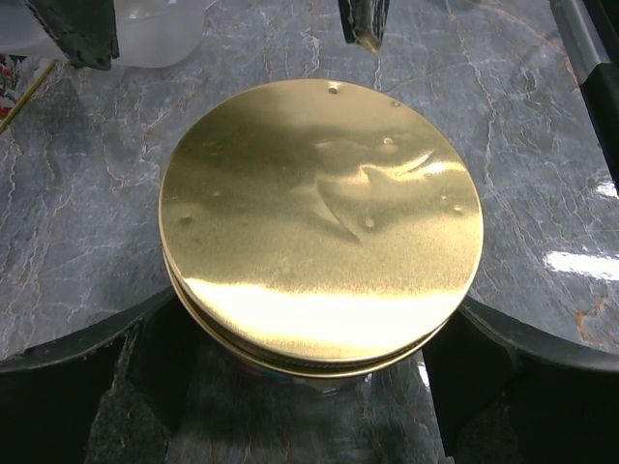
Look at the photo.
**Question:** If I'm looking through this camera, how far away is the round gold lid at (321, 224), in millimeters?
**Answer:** 89 millimeters

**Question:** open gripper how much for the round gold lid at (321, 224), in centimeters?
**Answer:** 7.8 centimeters

